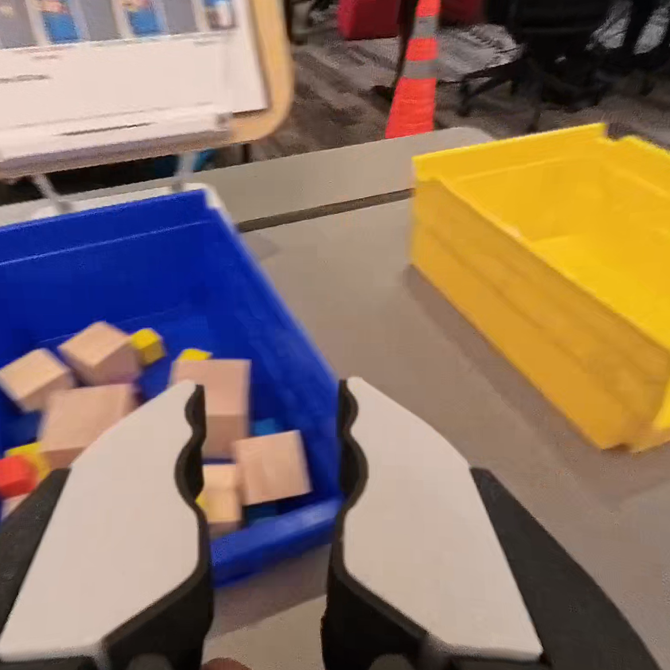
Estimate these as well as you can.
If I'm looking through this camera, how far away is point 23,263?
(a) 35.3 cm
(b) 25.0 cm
(a)
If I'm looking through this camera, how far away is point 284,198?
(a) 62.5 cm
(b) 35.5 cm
(a)
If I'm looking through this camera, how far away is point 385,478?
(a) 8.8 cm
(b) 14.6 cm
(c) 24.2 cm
(a)
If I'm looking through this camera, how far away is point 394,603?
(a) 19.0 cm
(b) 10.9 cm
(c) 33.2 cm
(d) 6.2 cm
(d)
